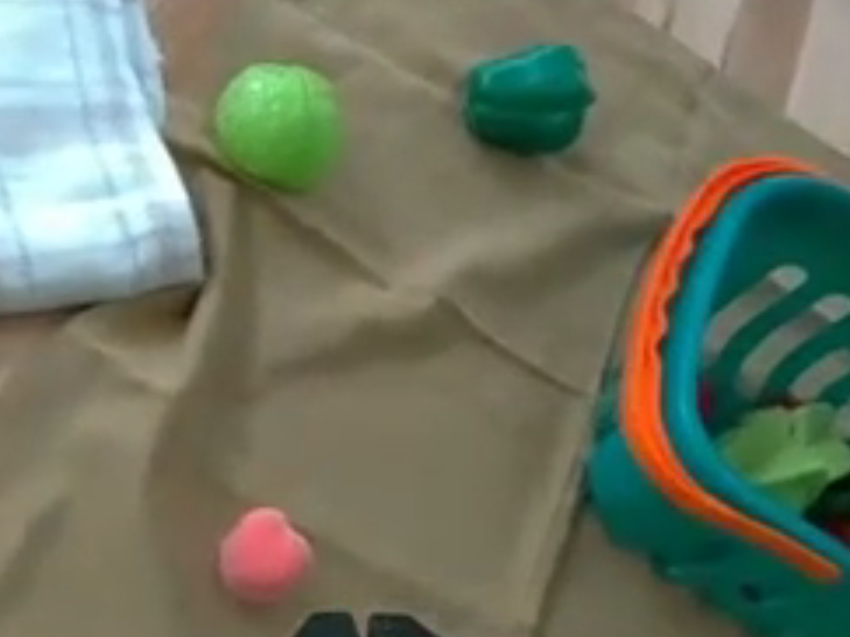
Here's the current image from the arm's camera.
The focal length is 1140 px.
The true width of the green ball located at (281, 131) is 0.05 m.
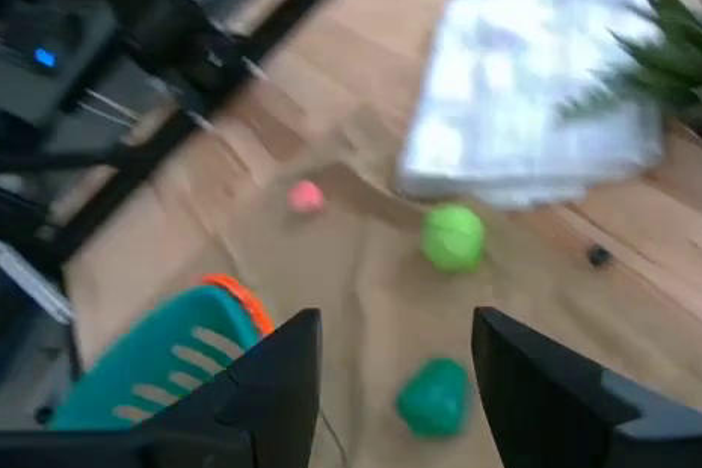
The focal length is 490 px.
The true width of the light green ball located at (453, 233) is 0.05 m.
